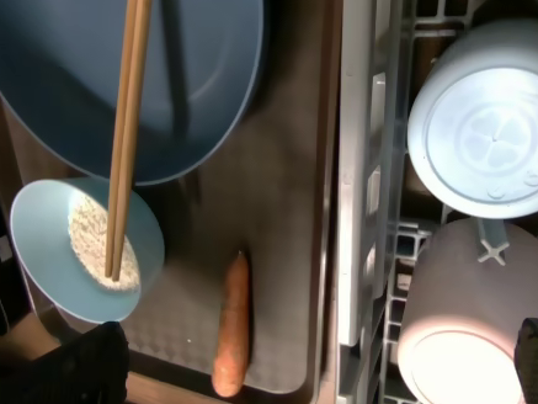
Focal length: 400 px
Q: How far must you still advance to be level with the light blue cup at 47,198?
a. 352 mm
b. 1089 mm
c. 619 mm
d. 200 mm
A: d
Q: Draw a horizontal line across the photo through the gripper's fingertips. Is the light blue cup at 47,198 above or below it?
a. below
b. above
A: b
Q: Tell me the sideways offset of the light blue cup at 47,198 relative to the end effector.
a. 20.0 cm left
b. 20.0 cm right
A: a
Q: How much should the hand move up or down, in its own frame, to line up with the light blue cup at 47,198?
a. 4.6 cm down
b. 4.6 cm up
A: a
